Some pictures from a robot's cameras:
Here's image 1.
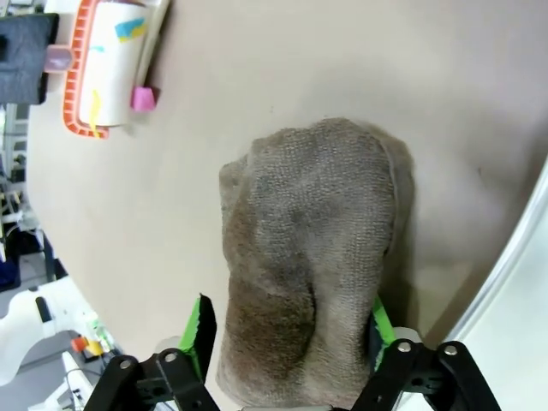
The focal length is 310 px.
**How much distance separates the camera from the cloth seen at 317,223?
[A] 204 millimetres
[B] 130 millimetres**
B

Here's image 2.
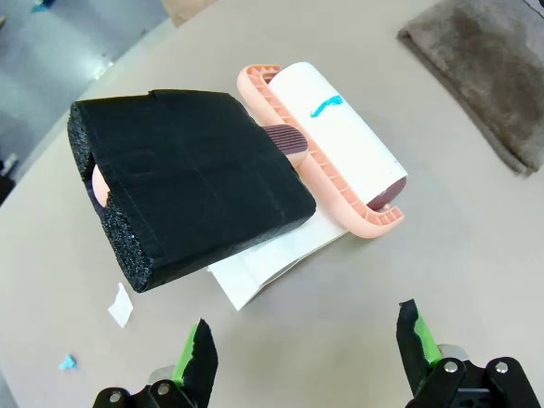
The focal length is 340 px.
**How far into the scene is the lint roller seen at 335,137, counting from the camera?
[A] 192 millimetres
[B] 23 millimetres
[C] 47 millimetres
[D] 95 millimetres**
A

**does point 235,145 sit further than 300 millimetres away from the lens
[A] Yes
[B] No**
B

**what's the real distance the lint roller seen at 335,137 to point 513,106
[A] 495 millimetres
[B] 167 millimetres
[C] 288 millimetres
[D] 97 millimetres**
B

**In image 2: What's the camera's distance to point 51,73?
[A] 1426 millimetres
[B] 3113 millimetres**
A

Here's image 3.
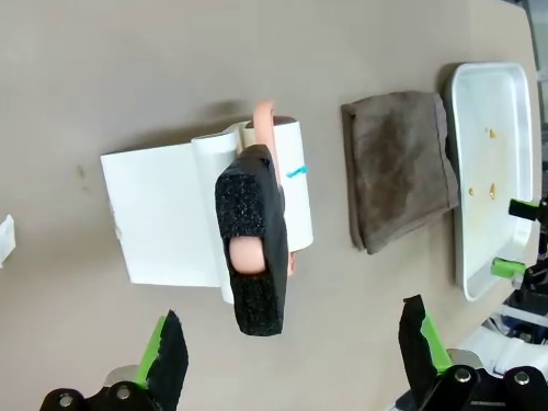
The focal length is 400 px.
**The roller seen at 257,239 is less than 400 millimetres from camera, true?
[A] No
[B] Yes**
B

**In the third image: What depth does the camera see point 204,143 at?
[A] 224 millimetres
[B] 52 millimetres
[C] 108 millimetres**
A

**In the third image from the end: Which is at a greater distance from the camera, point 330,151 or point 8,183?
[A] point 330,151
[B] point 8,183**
B

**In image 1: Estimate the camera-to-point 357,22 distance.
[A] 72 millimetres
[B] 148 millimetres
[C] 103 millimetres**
B

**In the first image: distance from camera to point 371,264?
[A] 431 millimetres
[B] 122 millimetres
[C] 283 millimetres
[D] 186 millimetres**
B

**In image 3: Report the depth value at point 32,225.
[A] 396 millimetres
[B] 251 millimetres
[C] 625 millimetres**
B

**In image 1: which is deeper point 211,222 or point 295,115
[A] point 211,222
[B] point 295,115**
A

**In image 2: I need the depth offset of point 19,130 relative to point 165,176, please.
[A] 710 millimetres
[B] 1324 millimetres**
B

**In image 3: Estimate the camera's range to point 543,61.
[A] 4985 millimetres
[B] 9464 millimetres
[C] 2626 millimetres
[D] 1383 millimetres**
C

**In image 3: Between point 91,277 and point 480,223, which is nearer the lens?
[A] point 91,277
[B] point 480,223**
A

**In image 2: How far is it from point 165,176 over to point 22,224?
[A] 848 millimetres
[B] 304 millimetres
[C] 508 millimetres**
B

